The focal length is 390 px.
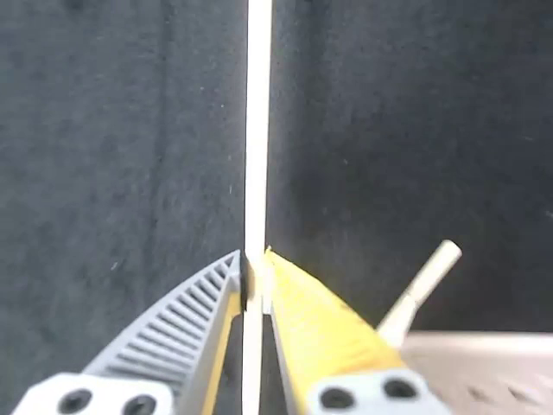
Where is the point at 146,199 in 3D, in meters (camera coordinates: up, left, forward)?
(0.001, 0.047, 0.153)

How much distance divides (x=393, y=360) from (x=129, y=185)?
0.113 m

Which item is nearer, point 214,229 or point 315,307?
point 315,307

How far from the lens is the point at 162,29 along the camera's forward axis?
0.449 feet

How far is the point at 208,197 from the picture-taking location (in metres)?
0.153

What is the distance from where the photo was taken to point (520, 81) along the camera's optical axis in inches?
5.54

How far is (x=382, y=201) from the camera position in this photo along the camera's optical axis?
15.3 centimetres

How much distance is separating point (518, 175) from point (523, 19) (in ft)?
0.182

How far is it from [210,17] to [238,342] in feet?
0.417

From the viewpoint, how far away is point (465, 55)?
0.139 metres

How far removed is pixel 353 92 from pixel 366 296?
82 mm

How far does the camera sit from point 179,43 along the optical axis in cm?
13.8

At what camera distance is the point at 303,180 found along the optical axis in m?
0.151

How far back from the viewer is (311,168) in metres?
0.149

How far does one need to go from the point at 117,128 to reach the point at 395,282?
0.409ft

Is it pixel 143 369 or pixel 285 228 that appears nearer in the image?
pixel 143 369

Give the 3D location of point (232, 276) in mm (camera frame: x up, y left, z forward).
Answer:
(-21, 10, 113)

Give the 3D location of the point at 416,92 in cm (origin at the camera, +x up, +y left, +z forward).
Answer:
(4.0, -5.4, 14.2)

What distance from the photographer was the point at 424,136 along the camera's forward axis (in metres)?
0.146

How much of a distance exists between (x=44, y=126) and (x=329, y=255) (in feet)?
0.391
